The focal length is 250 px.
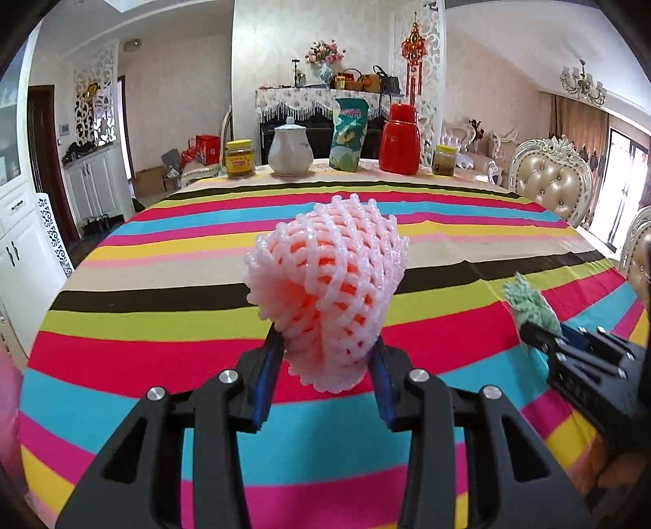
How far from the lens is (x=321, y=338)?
9.3 cm

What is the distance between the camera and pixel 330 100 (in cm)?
199.4

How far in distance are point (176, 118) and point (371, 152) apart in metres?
2.805

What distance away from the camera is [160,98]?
2398mm

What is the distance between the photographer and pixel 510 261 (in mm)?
324

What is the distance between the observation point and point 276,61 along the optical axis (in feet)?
6.091

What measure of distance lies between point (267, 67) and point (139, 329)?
269.3 cm

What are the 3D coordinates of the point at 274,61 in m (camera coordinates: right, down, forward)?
(-0.503, -2.075, 1.852)

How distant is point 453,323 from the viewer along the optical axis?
0.748ft

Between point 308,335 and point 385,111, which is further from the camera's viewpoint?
point 385,111

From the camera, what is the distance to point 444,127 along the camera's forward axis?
2.583 meters

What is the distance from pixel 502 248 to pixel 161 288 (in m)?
0.519

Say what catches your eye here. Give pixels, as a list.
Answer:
- foam net (326,293)

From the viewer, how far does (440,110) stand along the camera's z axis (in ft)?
5.839

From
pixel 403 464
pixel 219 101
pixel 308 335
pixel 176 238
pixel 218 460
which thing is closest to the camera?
pixel 218 460

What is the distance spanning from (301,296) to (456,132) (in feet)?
11.652

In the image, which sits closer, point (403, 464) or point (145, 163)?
point (403, 464)

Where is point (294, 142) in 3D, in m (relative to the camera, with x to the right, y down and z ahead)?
(-0.079, -0.326, 0.595)
